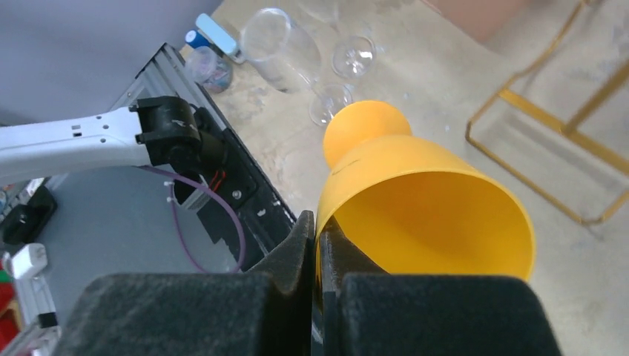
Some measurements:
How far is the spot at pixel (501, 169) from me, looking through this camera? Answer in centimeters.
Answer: Approximately 37.3 centimeters
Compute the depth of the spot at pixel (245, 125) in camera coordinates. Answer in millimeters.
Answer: Approximately 535 millimeters
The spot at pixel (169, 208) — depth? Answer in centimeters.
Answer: Approximately 55.8 centimeters
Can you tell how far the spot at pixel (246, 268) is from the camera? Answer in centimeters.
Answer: Approximately 47.1 centimeters
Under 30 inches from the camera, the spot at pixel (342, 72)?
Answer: Yes
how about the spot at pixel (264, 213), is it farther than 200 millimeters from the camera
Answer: Yes
